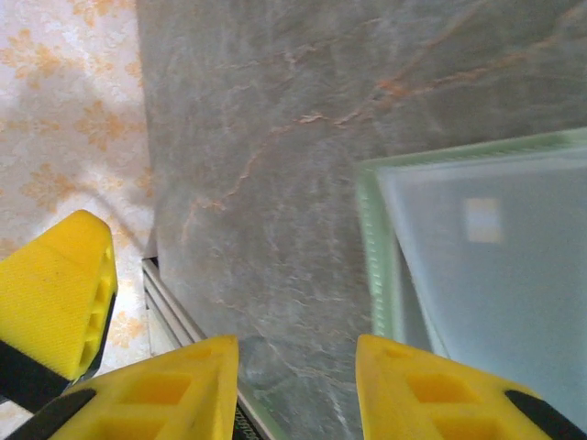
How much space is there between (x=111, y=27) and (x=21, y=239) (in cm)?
26.9

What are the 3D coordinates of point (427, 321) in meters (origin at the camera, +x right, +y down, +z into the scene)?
(0.041, 0.033, 0.113)

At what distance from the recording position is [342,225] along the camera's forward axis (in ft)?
0.464

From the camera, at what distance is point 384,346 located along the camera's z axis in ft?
0.270

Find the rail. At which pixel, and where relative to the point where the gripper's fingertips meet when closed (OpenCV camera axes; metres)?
(180,312), offset (-0.120, 0.062, 0.273)

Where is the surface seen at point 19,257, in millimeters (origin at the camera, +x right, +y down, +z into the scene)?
(-110, 16, 141)

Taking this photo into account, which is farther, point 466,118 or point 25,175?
point 25,175

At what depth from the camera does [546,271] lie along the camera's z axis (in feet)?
0.271

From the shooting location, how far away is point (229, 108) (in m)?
0.211

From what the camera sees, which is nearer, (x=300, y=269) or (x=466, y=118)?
(x=466, y=118)

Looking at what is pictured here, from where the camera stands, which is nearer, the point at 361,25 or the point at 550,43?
the point at 550,43

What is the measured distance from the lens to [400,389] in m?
0.065

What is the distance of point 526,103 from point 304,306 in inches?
4.90

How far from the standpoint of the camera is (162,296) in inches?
16.49

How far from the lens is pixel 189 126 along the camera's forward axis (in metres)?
0.270

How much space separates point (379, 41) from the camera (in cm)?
11.5

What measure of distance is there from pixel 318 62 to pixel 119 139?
1.273ft

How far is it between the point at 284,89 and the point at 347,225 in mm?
69
